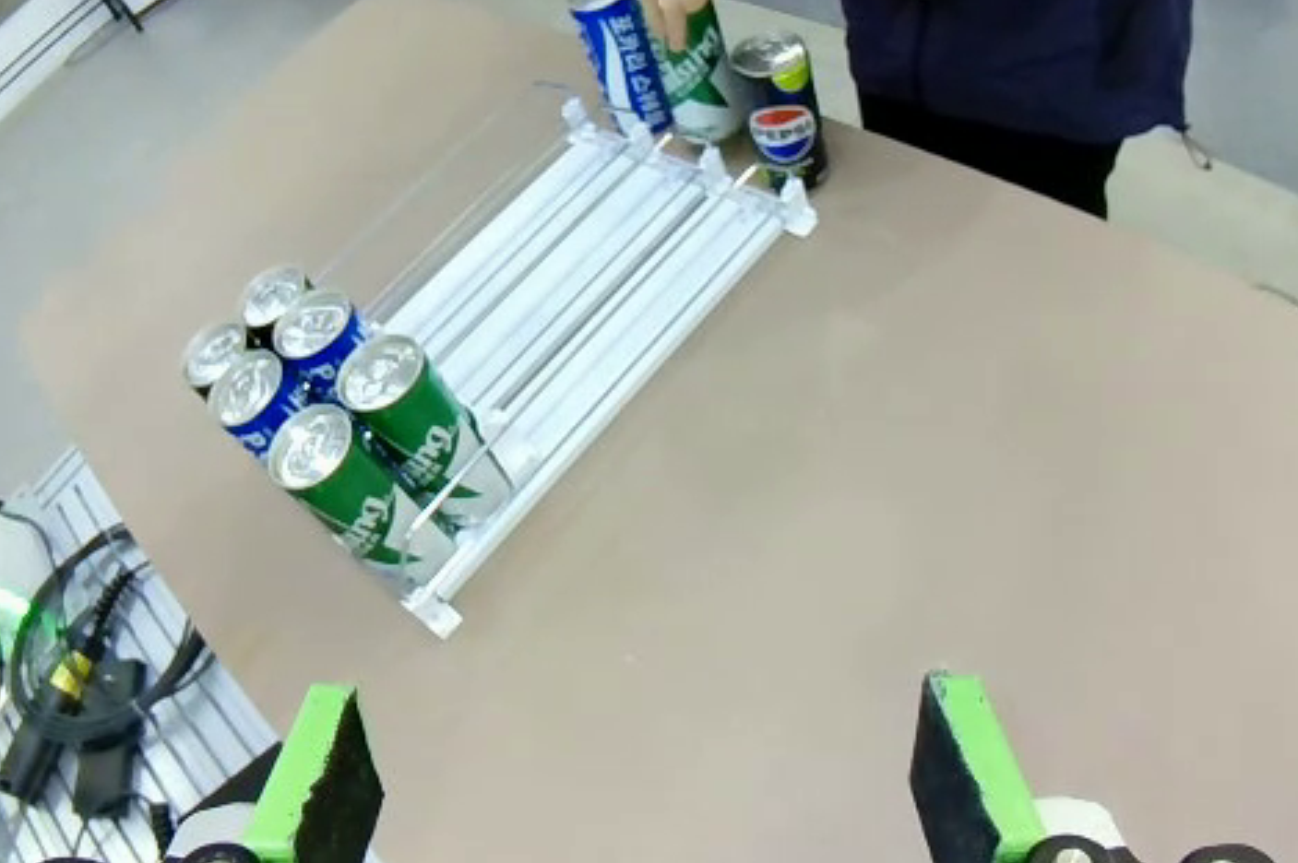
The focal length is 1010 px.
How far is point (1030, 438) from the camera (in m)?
0.56
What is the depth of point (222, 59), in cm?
315.2
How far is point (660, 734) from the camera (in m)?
0.52
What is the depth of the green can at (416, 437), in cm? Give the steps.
Real size ≈ 4.9 cm
Edge pixels: (391, 457), (461, 403)
Size in the image = √((461 - 391)² + (457 - 403)²) = 88 px
Depth = focal length · real size / size in the image = 1010 · 4.9 / 88 = 56.2 cm
